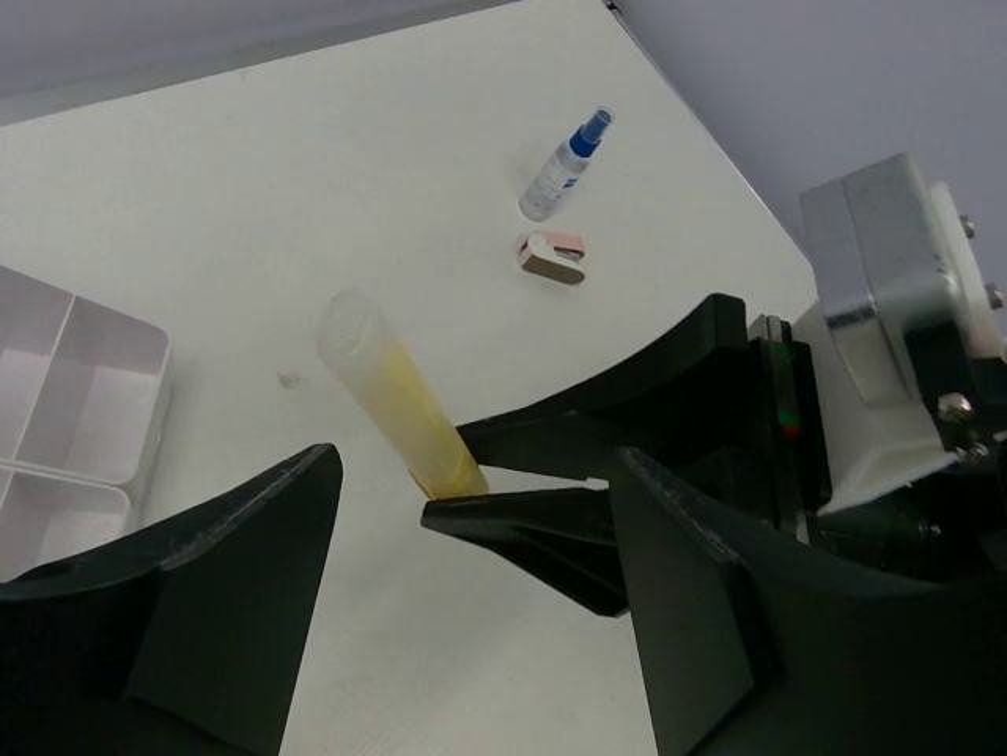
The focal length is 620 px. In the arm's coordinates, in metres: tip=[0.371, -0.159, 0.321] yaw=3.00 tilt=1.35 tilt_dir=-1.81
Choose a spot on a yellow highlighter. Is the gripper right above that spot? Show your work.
Yellow highlighter: at (362, 350)
Spot straight below the gripper: (298, 595)
Error right in the image ~ -0.027 m (as if seen from straight overhead; perspective puts the point's pixel right of the landing spot)
Error up in the image ~ 0.028 m
Image right, in the arm's axes = (cos(yaw), sin(yaw)) = (cos(3.00), sin(3.00)) = (-0.990, 0.141)
Image up, in the arm's axes = (-sin(yaw), cos(yaw)) = (-0.141, -0.990)
Move = error right * image right + error up * image up = -0.027 * (-0.990, 0.141) + 0.028 * (-0.141, -0.990) = (0.023, -0.032) m
Target = tip + move = (0.371, -0.159) + (0.023, -0.032) = (0.394, -0.191) m
Distance to move = sqrt(0.023**2 + (-0.032)**2) = 0.039 m
Lined up (within 0.02 m)? 0.039 >= 0.02, so no
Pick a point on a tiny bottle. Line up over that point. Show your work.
Tiny bottle: at (568, 164)
Spot straight below the gripper: (298, 595)
Error right in the image ~ 0.163 m
Error up in the image ~ 0.352 m
Image right, in the arm's axes = (cos(yaw), sin(yaw)) = (cos(3.00), sin(3.00)) = (-0.990, 0.141)
Image up, in the arm's axes = (-sin(yaw), cos(yaw)) = (-0.141, -0.990)
Move = error right * image right + error up * image up = 0.163 * (-0.990, 0.141) + 0.352 * (-0.141, -0.990) = (-0.211, -0.325) m
Target = tip + move = (0.371, -0.159) + (-0.211, -0.325) = (0.160, -0.484) m
Distance to move = sqrt((-0.211)**2 + (-0.325)**2) = 0.387 m
Lined up before the move (within 0.02 m)? 0.387 >= 0.02, so no
